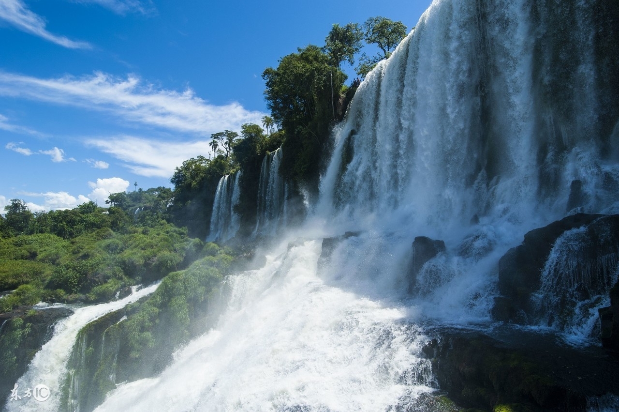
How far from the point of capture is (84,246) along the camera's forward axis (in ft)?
90.9

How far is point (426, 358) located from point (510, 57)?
11.4 meters

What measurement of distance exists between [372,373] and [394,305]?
3.21 metres

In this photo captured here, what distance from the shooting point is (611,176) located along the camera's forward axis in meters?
10.2

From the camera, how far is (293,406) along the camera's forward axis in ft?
24.6

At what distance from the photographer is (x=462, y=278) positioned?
34.7 feet

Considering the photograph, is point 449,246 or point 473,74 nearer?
point 449,246

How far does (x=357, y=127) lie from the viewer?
23.0 m

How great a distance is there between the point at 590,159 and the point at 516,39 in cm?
510

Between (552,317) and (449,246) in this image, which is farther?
(449,246)

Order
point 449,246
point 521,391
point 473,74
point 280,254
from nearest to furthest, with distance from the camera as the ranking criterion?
point 521,391 < point 449,246 < point 473,74 < point 280,254

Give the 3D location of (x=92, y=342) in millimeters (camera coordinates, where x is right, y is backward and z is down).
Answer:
(-9006, -15203, 5643)

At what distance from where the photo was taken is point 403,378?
7516 millimetres

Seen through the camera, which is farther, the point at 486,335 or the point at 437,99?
the point at 437,99

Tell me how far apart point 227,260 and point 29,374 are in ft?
30.0

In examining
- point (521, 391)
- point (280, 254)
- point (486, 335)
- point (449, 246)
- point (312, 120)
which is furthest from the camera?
point (312, 120)

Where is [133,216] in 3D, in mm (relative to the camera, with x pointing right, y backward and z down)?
(-25532, -53031, 1541)

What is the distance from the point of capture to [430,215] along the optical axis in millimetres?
15578

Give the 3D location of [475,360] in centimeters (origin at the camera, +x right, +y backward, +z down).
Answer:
(311, -686, 290)

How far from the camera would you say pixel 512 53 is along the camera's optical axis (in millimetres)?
13289

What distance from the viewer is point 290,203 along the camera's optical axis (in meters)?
27.8

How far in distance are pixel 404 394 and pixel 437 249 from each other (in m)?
5.70

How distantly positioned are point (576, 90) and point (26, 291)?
86.4ft
